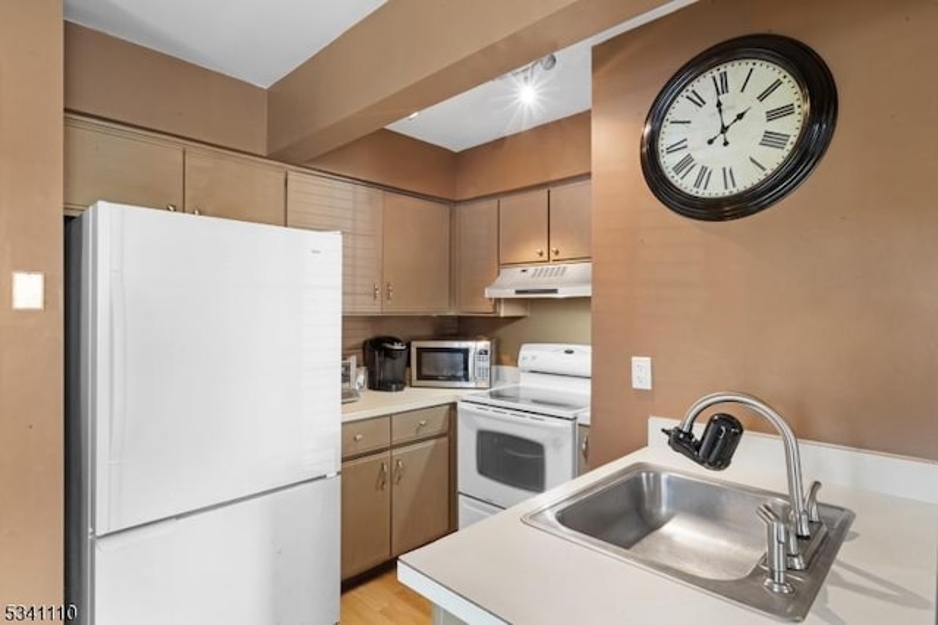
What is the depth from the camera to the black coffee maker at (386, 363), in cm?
289.6
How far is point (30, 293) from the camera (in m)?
1.469
